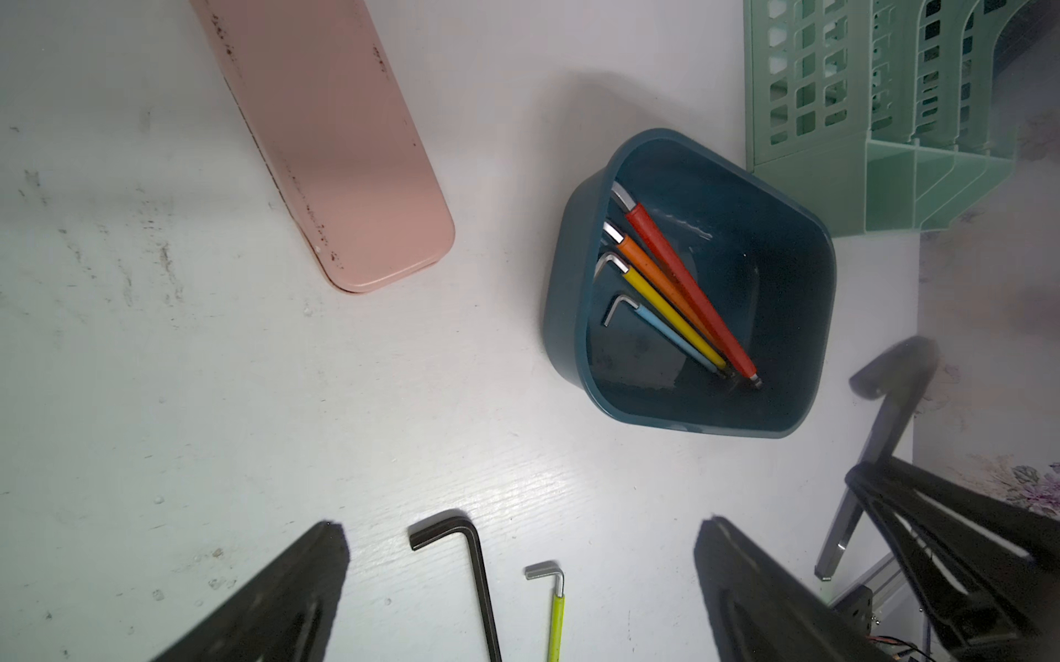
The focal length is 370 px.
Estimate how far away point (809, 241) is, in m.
0.298
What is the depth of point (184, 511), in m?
0.184
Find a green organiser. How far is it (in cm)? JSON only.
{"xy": [841, 161], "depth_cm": 28.9}
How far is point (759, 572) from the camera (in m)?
0.073
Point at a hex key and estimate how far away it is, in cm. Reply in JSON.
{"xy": [454, 525], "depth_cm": 24.0}
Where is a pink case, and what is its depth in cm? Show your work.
Pixel: (300, 53)
Endpoints: (262, 154), (399, 91)
Apparent size = √((399 − 262)² + (154 − 91)²) = 151 px
Real size ≈ 7.0 cm
Distance = focal length × real size ÷ apparent size = 370 × 7.0 ÷ 151 = 17.2 cm
